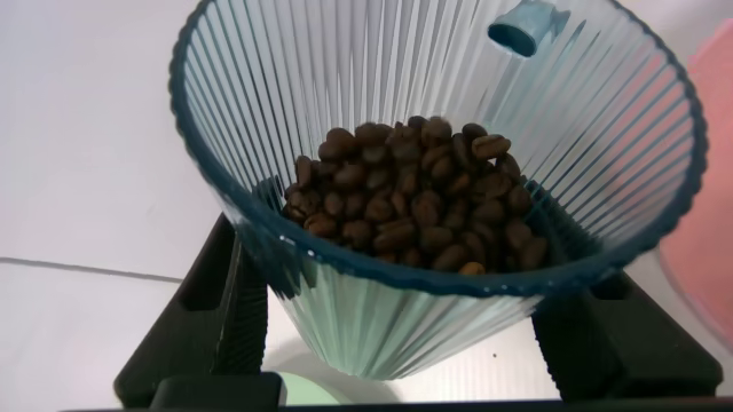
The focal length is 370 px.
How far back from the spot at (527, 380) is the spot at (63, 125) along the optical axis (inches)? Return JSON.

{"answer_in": 2.8}

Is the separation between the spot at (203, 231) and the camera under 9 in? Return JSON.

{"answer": false}

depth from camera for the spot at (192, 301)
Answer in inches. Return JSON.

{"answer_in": 3.0}

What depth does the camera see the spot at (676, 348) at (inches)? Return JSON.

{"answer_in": 2.6}

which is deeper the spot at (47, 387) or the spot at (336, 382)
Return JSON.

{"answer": "spot at (47, 387)"}

